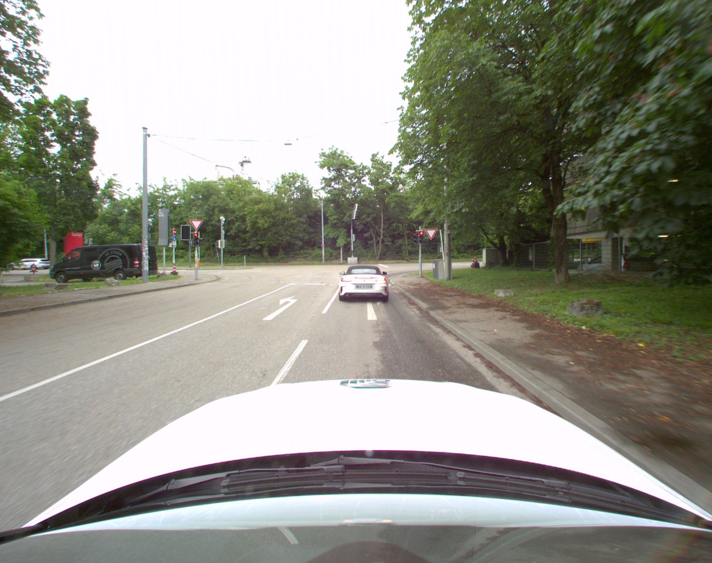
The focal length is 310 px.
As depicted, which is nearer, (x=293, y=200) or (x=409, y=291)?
(x=409, y=291)

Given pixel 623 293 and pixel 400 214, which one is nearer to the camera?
pixel 623 293

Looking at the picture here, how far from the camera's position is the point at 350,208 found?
4866cm

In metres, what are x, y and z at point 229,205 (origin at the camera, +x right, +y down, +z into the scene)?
(-18.65, -11.04, 45.36)

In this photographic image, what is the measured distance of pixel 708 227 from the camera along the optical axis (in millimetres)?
5031

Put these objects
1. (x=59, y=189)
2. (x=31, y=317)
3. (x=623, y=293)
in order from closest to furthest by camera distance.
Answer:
(x=623, y=293) → (x=31, y=317) → (x=59, y=189)

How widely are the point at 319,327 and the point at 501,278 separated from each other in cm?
1144

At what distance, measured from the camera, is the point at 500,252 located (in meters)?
24.8

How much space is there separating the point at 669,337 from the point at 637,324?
2.67ft

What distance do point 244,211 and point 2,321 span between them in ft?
128

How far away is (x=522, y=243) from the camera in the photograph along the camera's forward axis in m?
20.8

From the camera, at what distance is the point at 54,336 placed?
6.52 metres

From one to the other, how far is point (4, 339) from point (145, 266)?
532 inches

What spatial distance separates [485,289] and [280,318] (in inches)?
315

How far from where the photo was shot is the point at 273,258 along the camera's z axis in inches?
1861

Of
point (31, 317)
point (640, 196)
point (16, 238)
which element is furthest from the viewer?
point (16, 238)

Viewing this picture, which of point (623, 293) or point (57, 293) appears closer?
point (623, 293)

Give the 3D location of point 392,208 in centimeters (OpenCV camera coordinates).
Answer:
(553, -1105, 4664)

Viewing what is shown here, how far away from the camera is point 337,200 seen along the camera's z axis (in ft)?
156

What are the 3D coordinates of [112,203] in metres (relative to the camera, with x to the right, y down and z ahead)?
(-39.22, -12.40, 49.76)

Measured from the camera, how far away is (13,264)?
15331 mm

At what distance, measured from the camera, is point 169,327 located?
725 centimetres

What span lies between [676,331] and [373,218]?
138 ft
